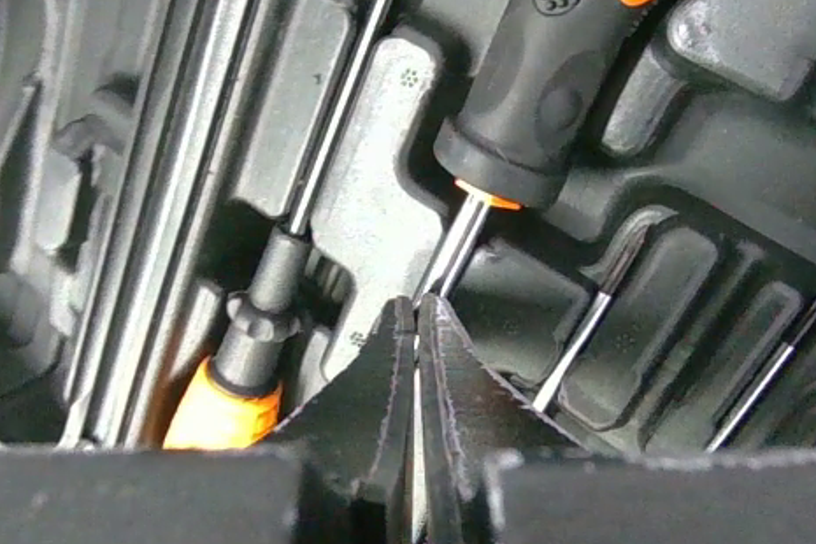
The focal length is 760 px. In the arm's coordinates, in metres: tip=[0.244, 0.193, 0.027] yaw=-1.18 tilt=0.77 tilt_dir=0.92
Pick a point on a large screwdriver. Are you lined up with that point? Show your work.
Large screwdriver: at (227, 411)
Where the gripper would land if lowered straight down: (422, 312)
Gap right in the image ~ -0.051 m
Gap up in the image ~ -0.032 m
Image right, in the arm's axes = (cos(yaw), sin(yaw)) = (cos(-1.18), sin(-1.18)) = (0.381, -0.925)
Image up, in the arm's axes = (-sin(yaw), cos(yaw)) = (0.925, 0.381)
Move = gap right * image right + gap up * image up = -0.051 * (0.381, -0.925) + (-0.032) * (0.925, 0.381) = (-0.049, 0.035) m
New position = tip + move = (0.244, 0.193) + (-0.049, 0.035) = (0.195, 0.228) m
Length of the move = sqrt((-0.049)**2 + 0.035**2) = 0.060 m
Lined up (within 0.02 m)? 0.060 >= 0.02, so no
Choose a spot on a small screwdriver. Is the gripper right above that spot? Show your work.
Small screwdriver: at (811, 314)
Where the gripper would land if lowered straight down: (422, 312)
Gap right in the image ~ 0.068 m
Gap up in the image ~ 0.011 m
Image right, in the arm's axes = (cos(yaw), sin(yaw)) = (cos(-1.18), sin(-1.18)) = (0.381, -0.925)
Image up, in the arm's axes = (-sin(yaw), cos(yaw)) = (0.925, 0.381)
Move = gap right * image right + gap up * image up = 0.068 * (0.381, -0.925) + 0.011 * (0.925, 0.381) = (0.036, -0.059) m
New position = tip + move = (0.244, 0.193) + (0.036, -0.059) = (0.280, 0.134) m
Length of the move = sqrt(0.036**2 + (-0.059)**2) = 0.069 m
Lined up (within 0.02 m)? 0.069 >= 0.02, so no
